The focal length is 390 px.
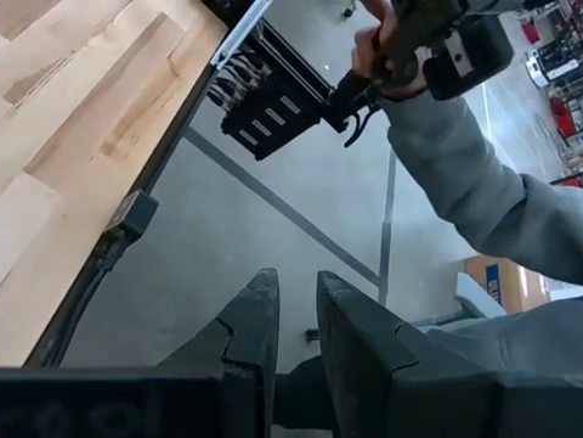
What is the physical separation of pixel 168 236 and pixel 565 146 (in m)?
5.92

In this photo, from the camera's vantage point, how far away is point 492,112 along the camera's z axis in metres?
4.61

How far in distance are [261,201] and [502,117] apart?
13.480 ft

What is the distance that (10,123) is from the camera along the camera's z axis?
0.37 m

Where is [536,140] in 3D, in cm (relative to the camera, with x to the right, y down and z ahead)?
(320.1, -102.6, 534.1)

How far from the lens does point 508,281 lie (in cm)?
286.8

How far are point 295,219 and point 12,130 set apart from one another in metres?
1.59

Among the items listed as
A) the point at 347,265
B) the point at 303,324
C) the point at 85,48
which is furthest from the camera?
the point at 347,265

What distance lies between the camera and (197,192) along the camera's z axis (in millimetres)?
1562

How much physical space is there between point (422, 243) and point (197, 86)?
247.2 cm

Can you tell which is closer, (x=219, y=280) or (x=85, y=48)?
(x=85, y=48)

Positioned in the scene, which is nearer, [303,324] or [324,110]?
[324,110]

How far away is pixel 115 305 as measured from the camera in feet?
3.91

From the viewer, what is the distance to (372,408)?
0.217 ft

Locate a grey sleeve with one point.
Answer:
(482, 183)

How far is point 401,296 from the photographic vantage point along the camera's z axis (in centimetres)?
237.3

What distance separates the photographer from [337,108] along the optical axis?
0.76 m

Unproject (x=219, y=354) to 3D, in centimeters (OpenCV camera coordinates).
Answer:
(-1.1, 2.1, 6.1)
